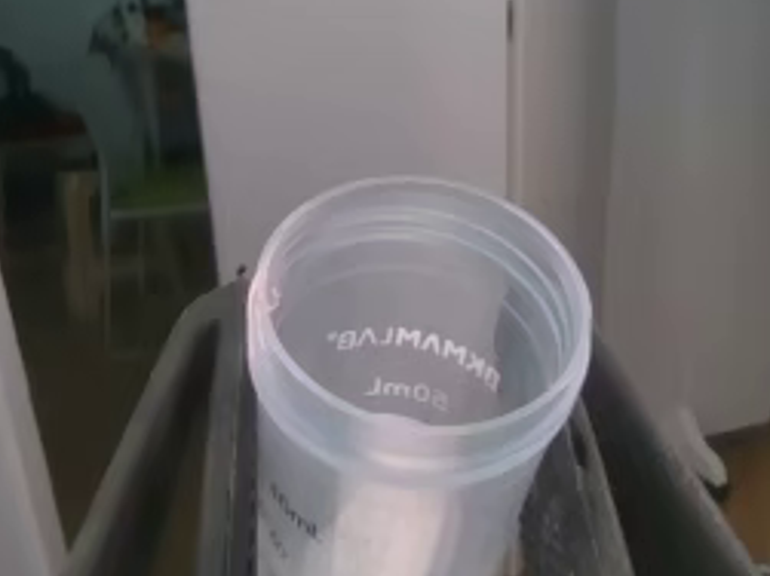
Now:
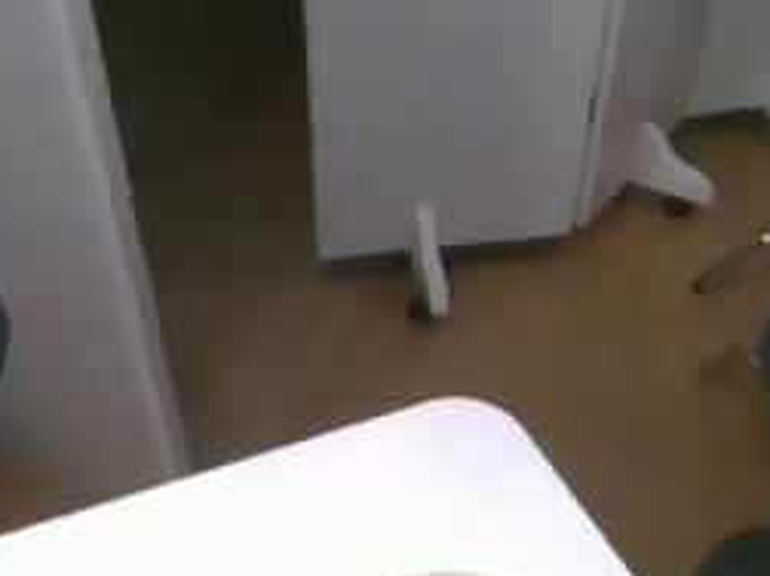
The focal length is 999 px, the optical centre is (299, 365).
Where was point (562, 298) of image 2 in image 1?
out of view
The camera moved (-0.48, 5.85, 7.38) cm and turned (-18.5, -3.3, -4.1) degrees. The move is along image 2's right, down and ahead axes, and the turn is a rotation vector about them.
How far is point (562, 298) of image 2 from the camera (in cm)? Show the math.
Match in image 1: out of view, so can't triangulate
Depth by eye: about 148.9 cm
